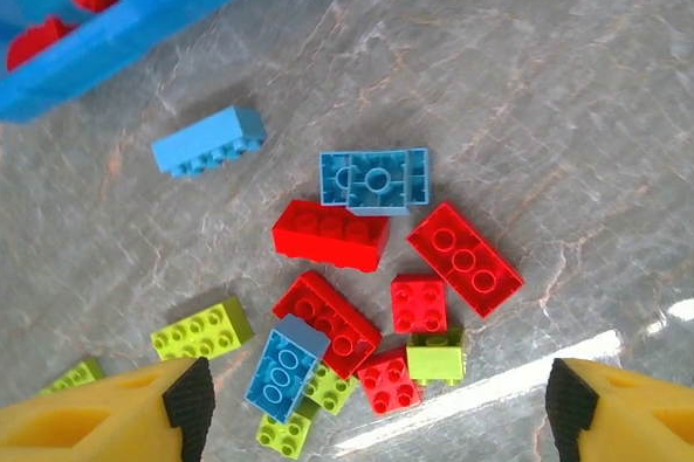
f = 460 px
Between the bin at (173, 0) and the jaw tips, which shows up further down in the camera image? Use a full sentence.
The jaw tips are further down in the camera image.
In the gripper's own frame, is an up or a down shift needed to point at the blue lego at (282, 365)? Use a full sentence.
In gripper coordinates, the vertical direction toward the blue lego at (282, 365) is down.
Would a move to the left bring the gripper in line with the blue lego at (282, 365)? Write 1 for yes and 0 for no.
1
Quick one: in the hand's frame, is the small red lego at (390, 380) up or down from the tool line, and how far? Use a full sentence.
The TCP, moving up or down in the gripper frame to center on the small red lego at (390, 380), needs to go 0.142 metres down.
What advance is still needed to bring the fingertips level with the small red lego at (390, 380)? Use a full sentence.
The approach-axis offset between the TCP and the small red lego at (390, 380) is 0.133 metres.
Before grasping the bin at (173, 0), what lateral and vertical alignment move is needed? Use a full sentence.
In its own frame, the gripper should go toward the bin by 0.113 metres left and 0.065 metres up.
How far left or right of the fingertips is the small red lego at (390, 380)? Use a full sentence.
For the fingers to line up with the small red lego at (390, 380), the hand should shift 0.008 metres right.
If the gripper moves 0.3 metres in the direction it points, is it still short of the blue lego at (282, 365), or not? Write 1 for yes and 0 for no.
0
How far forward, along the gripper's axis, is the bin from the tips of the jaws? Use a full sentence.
Measured along the approach axis, the fingertips are short of the bin by 0.207 metres.
